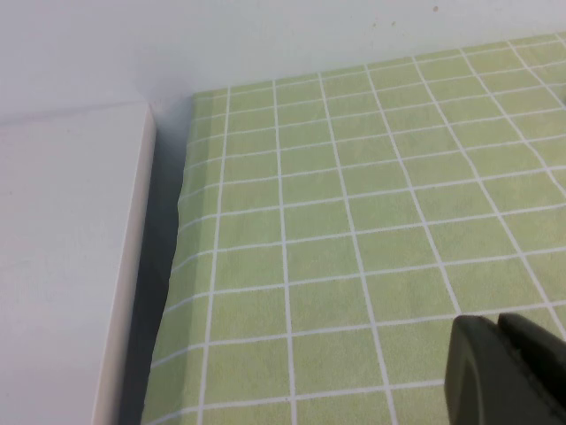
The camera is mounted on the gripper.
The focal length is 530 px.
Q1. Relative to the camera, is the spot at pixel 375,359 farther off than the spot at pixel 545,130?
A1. no

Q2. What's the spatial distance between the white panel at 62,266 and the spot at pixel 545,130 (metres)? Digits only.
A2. 0.385

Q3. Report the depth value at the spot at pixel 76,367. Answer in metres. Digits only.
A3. 0.319

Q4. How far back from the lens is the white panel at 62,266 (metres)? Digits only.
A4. 0.391

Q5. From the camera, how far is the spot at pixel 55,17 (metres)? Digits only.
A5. 0.512

